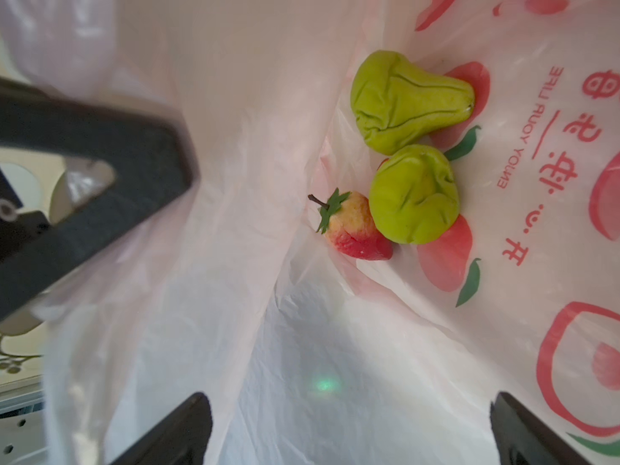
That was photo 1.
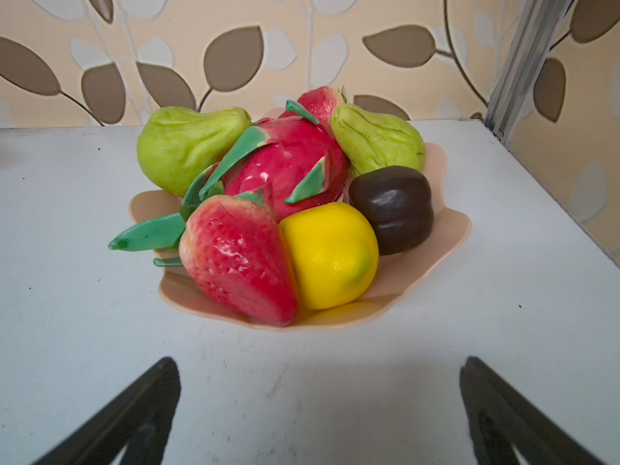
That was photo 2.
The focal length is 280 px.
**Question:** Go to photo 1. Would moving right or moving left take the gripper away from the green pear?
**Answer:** Left.

